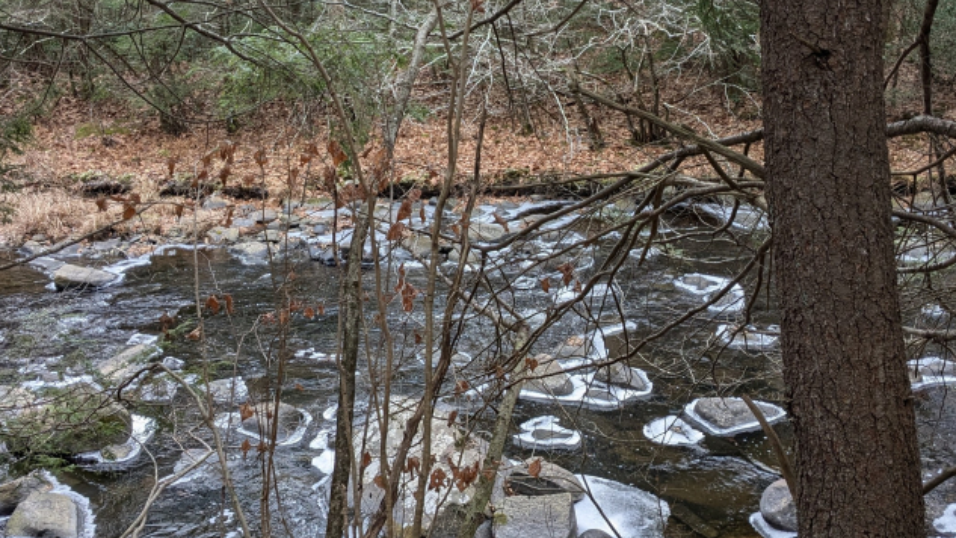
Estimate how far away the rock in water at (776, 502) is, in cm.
744.1
